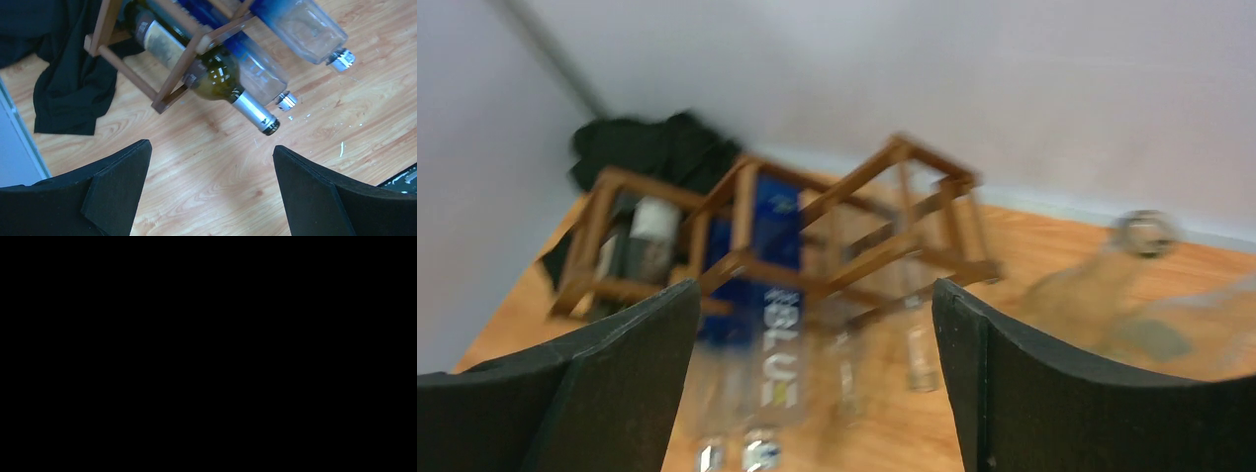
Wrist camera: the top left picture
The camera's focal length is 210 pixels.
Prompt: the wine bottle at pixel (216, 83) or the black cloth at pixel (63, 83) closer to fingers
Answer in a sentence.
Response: Given the wine bottle at pixel (216, 83) and the black cloth at pixel (63, 83), the closer one to the gripper is the wine bottle.

